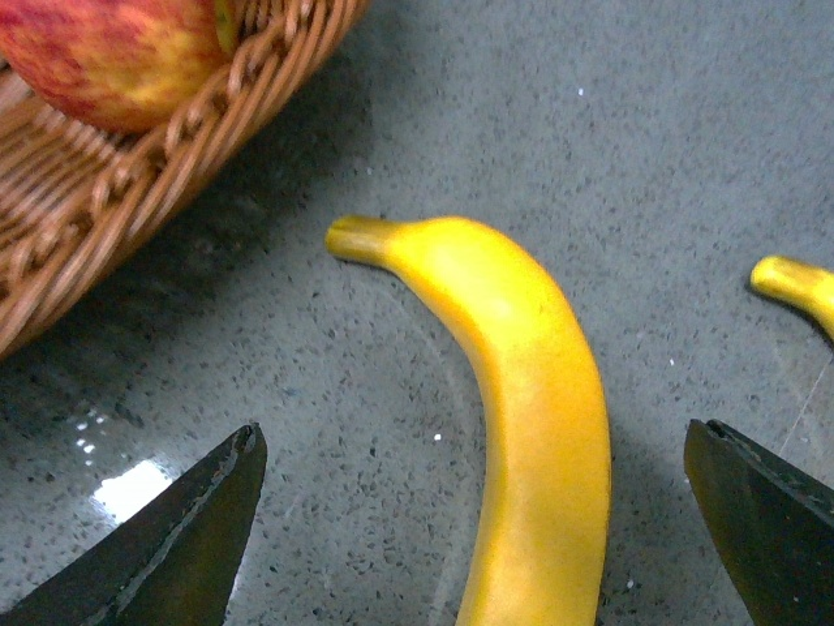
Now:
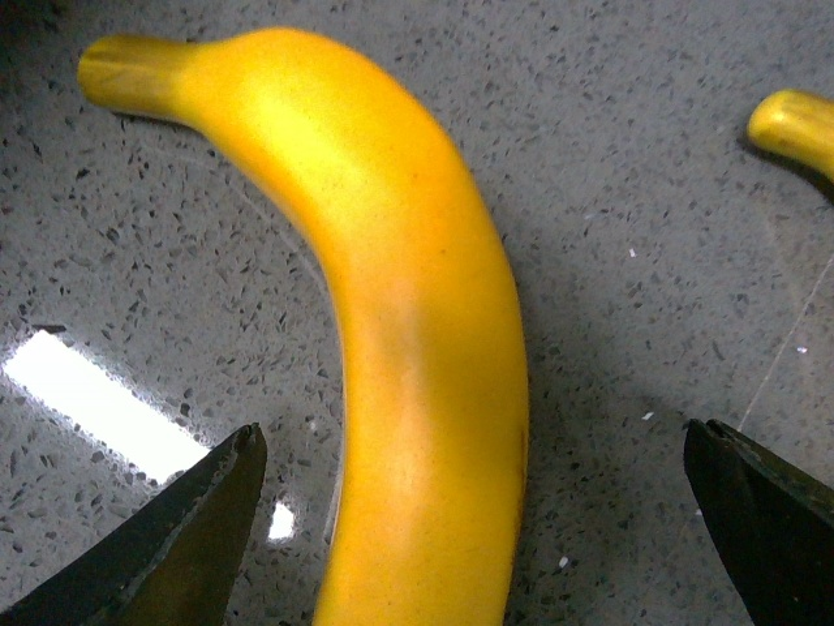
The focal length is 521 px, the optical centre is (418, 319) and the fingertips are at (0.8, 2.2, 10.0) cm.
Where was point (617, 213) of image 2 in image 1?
[660, 333]
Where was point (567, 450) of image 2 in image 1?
[630, 500]
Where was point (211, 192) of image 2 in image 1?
[393, 309]
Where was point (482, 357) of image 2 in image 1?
[584, 418]
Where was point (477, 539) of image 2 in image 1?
[584, 529]
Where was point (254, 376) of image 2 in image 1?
[417, 431]
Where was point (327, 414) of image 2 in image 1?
[464, 461]
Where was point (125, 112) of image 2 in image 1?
[349, 259]
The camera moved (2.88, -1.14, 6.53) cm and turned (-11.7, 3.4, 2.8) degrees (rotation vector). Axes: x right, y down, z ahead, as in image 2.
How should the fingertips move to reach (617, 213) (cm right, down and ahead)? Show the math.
In image 1: (660, 333)
Lens distortion: small
With the camera's turn undone = (660, 333) rotated by (11.7, -3.4, -2.8) degrees = (625, 216)
Parallax in x = 625 − 617 = 8 px, too small to triangulate
Depth by eye ≈ 14.6 cm
Right of the camera = (x − centre x) × depth / focal length = (617 − 418) × 14.6 / 521 = 5.6 cm
Down from the camera = (y − centre y) × depth / focal length = (213 − 319) × 14.6 / 521 = -3.0 cm
From the fingertips = (right, down, depth) − fingertips = (5.6, -3.0, 14.6) − (0.8, 2.2, 10.0) = (4.8, -5.2, 4.6) cm
Would the fingertips close on that exact spot? no
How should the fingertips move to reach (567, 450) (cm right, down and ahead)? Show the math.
In image 1: (630, 500)
Lens distortion: small
With the camera's turn undone = (630, 500) rotated by (11.7, -3.4, -2.8) degrees = (592, 376)
Parallax in y = 376 − 450 = -74 px
Pixels from centre = 376 − 319 = 57 px
Depth = (focal length × move down − pixels from centre × move ahead) / parallax = (521 × (-1.14) − 57 × 6.53) / (-74) = (-593.94 − 372.21) / (-74) = -966.15 / (-74) = 13.1 cm
Right of the camera = (x − centre x) × depth / focal length = (567 − 418) × 13.1 / 521 = 3.7 cm
Down from the camera = (y − centre y) × depth / focal length = (450 − 319) × 13.1 / 521 = 3.3 cm
From the fingertips = (right, down, depth) − fingertips = (3.7, 3.3, 13.1) − (0.8, 2.2, 10.0) = (2.9, 1.1, 3.1) cm
Would the fingertips close on that exact spot? no
